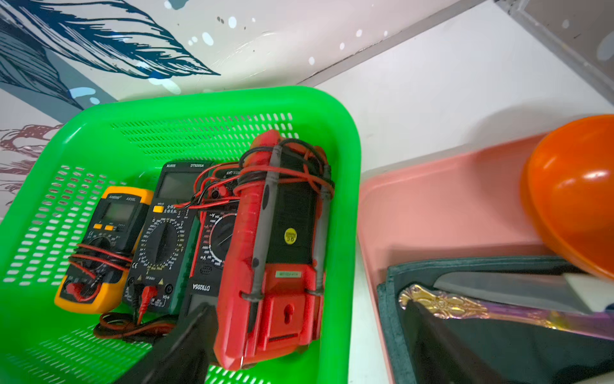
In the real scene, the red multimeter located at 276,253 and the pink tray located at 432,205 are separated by 0.16 m, point to point.
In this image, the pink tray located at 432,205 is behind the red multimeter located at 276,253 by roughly 0.06 m.
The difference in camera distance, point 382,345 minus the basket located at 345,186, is 0.04 m.
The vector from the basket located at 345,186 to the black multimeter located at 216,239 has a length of 0.15 m.
